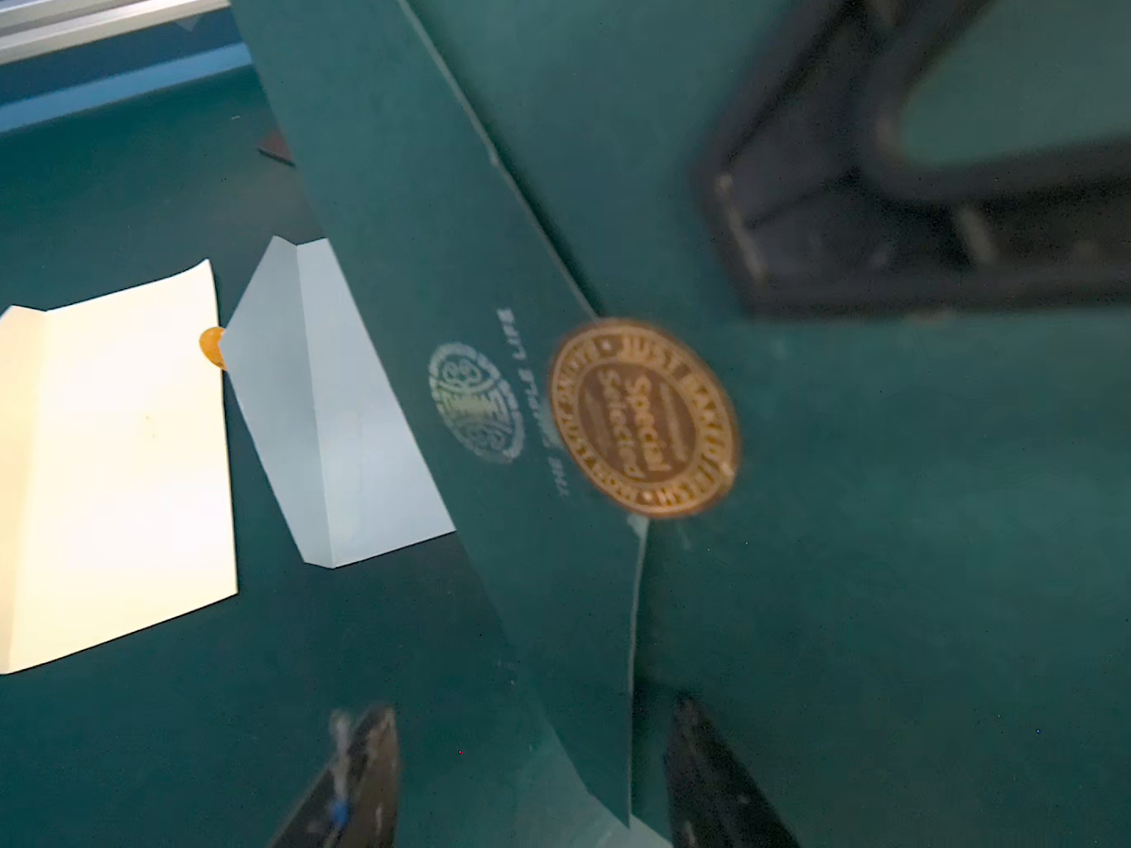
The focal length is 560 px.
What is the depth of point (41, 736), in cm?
25.5
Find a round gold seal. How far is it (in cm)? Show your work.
Position in the image: (643, 419)
Edges: (585, 327), (703, 509)
Size in pixels = sqrt((703 - 585)**2 + (509 - 327)**2) = 217 px
Actual size ~ 2.6 cm
Depth = focal length * actual size / size in pixels = 560 * 2.6 / 217 = 6.7 cm
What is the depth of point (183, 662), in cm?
26.6
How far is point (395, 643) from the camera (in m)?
0.27
